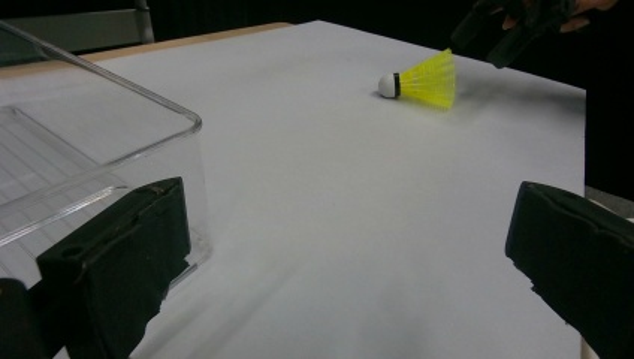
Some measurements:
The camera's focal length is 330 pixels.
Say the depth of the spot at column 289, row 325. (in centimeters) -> ~14.9 cm
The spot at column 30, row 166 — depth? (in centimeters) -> ~21.6 cm
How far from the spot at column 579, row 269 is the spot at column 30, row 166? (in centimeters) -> ~28.9 cm
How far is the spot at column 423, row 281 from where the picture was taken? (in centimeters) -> ~17.8 cm
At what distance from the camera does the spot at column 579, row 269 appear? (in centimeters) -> ~6.8 cm
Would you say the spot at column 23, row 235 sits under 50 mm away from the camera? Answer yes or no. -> no
